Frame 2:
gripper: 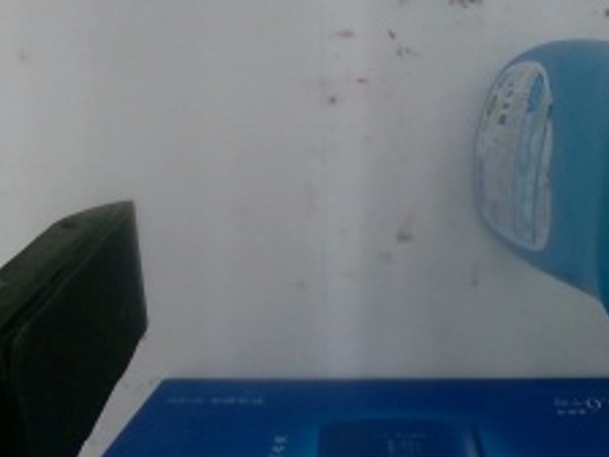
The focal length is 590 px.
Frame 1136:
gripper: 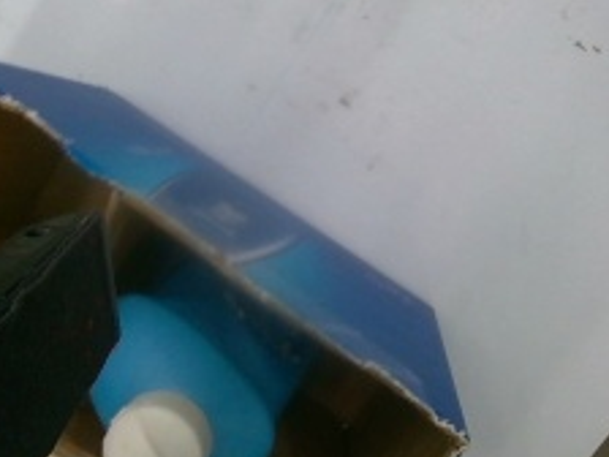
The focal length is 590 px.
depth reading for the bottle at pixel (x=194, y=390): 21.3 cm
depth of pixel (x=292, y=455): 30.5 cm
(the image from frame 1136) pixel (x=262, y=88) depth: 36.1 cm
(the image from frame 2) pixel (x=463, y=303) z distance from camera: 29.8 cm
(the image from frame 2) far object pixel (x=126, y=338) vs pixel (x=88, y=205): pixel (x=88, y=205)
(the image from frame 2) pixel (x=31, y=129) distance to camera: 29.6 cm
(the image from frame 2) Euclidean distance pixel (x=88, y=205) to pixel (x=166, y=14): 10.3 cm
